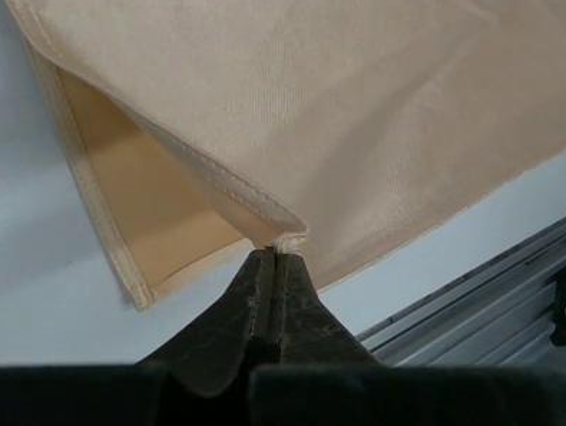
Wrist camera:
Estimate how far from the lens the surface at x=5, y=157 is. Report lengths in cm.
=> 19.9 centimetres or so.
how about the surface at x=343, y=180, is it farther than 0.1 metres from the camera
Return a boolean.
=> True
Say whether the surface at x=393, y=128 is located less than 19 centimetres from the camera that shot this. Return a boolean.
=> False
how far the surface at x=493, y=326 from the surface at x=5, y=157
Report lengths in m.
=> 0.359 metres
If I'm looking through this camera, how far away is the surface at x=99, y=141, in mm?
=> Estimated at 216 millimetres.
